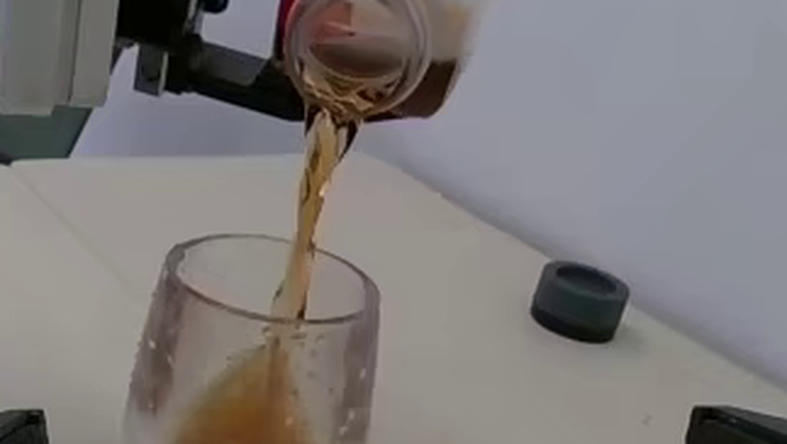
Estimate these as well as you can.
Estimate the small dark cap's real width, not how big it looks in the image.
62 mm
Of the small dark cap and the drink, which has the smaller depth?
The drink
